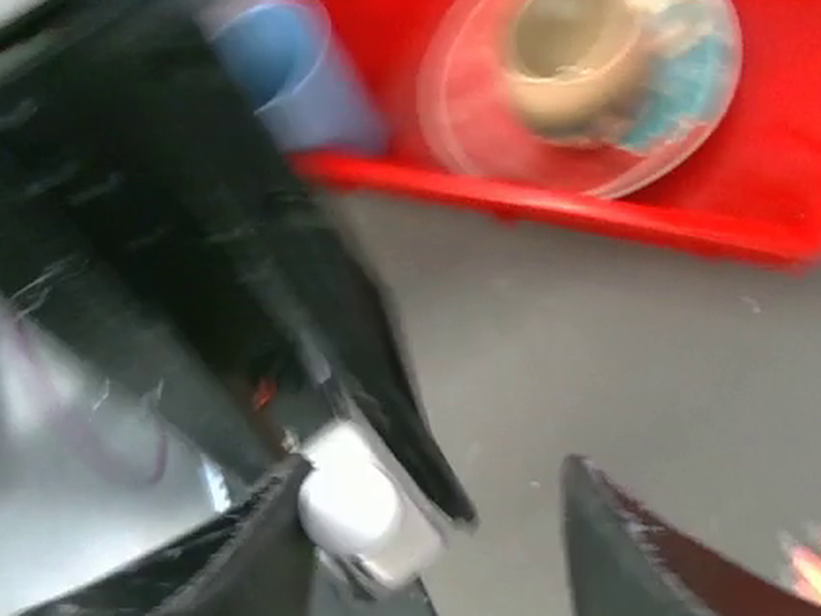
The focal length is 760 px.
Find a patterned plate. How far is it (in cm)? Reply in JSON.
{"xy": [473, 128], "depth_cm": 57.2}
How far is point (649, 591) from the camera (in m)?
0.084
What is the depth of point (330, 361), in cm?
16.0
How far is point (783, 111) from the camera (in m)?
0.515
